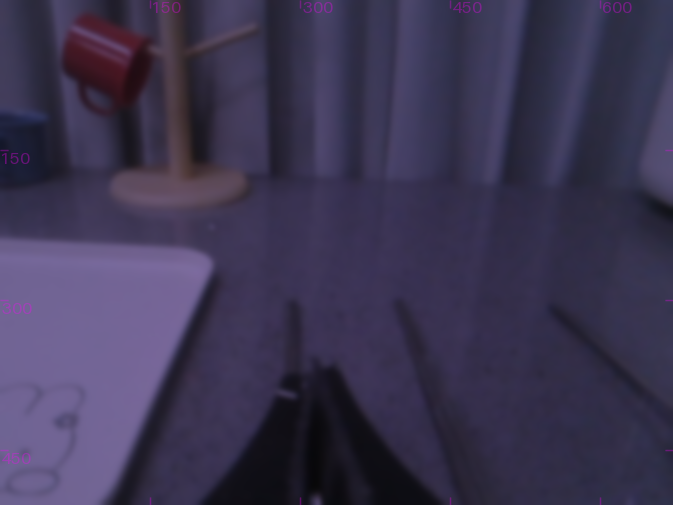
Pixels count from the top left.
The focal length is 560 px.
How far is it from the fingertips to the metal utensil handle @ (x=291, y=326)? ~241 mm.
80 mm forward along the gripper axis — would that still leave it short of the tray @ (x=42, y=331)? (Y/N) Y.
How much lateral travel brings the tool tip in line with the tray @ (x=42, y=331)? Left 161 mm.
